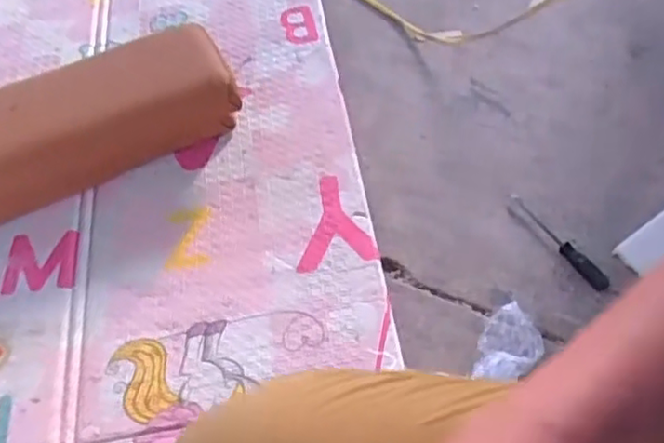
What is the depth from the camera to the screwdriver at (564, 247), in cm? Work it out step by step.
Edges: (513, 194), (606, 289)
Physical size across the view ~ 17.3 cm
Apparent size = sqrt((606 - 513)**2 + (289 - 194)**2) = 133 px
Focal length ~ 650 px
Depth = focal length * physical size / apparent size = 650 * 17.3 / 133 = 84.5 cm
